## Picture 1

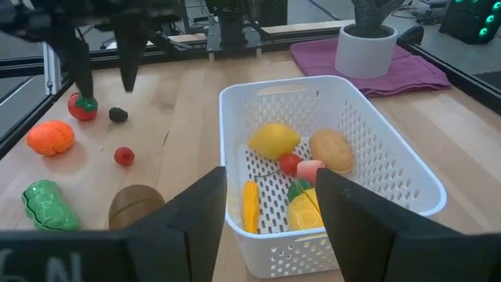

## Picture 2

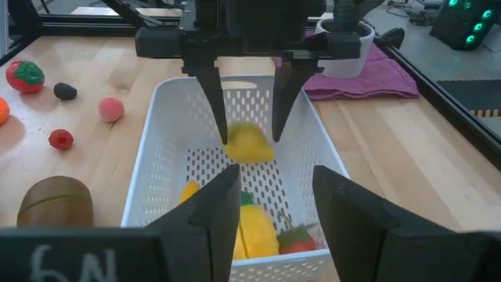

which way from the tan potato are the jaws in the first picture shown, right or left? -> left
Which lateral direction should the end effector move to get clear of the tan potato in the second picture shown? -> right
